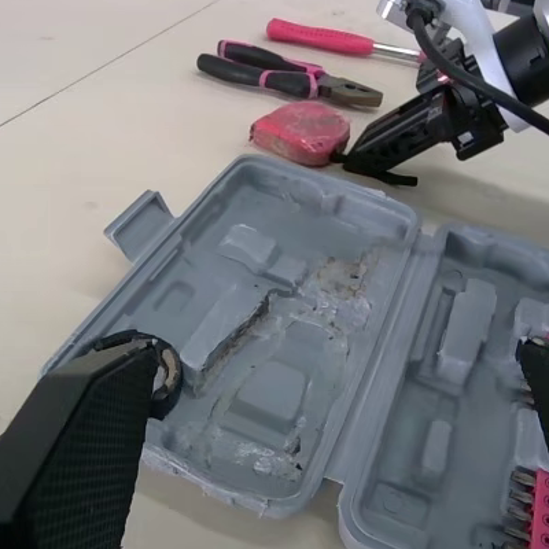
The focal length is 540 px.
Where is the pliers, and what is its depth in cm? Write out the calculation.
Position in the image: (240, 63)
Endpoints: (201, 55), (382, 95)
Span in the image = sqrt((382 - 201)**2 + (95 - 55)**2) = 185 px
Real span ~ 15.2 cm
Depth = focal length * real span / span in the image = 540 * 15.2 / 185 = 44.4 cm
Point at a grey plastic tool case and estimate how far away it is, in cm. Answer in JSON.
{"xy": [345, 338], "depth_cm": 25.9}
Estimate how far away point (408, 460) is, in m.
0.215
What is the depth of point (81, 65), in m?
0.432
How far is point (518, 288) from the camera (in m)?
0.296
